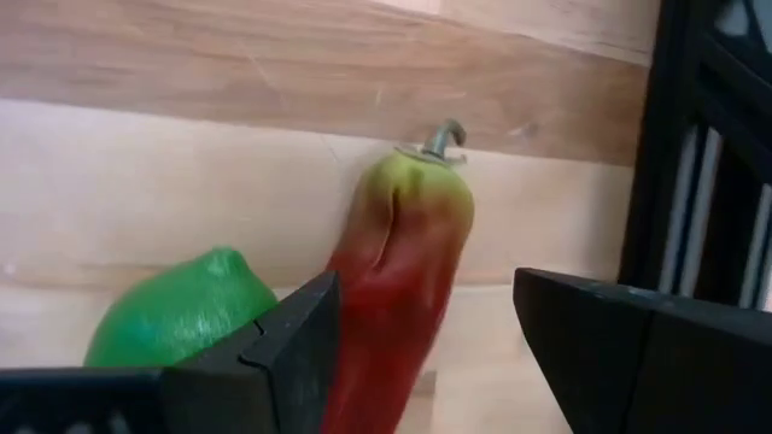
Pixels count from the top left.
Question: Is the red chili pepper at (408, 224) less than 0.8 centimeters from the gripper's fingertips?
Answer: No.

